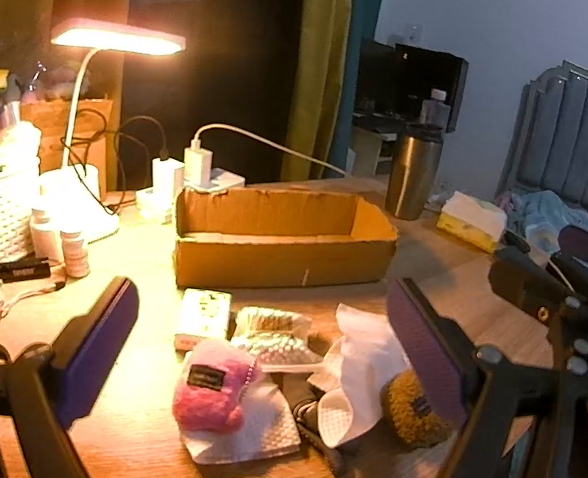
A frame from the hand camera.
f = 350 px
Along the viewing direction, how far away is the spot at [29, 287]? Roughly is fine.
11 inches, roughly.
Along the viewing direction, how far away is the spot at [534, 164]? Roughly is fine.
69 inches, roughly.
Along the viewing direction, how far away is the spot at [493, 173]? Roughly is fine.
78 inches, roughly.
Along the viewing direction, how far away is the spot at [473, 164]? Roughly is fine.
79 inches, roughly.
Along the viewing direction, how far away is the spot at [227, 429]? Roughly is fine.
8 inches, roughly.
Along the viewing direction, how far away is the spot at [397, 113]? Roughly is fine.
73 inches, roughly.
